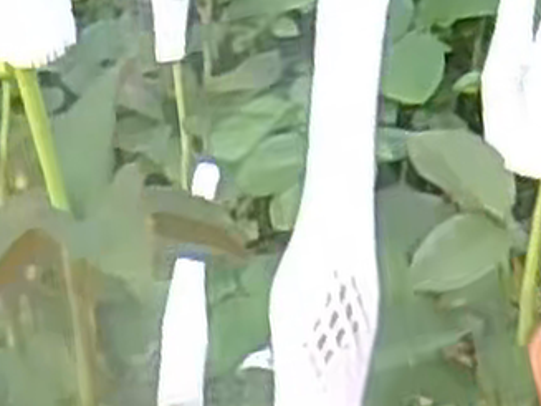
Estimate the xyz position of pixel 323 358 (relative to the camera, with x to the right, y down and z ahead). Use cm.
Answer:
(1.0, 3.0, 25.2)

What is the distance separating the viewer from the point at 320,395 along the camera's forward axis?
0.832 ft

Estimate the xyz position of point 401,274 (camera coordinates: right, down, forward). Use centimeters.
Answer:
(4.2, 2.3, 42.7)

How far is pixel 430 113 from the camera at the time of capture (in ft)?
2.14

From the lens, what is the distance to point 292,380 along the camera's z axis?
0.830 ft

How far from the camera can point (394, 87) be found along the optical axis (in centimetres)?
65.5

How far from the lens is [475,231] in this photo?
0.43 m

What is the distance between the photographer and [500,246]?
1.405 feet

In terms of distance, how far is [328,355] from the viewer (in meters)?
0.25

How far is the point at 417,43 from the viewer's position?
25.44 inches

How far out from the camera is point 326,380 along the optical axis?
0.25 metres
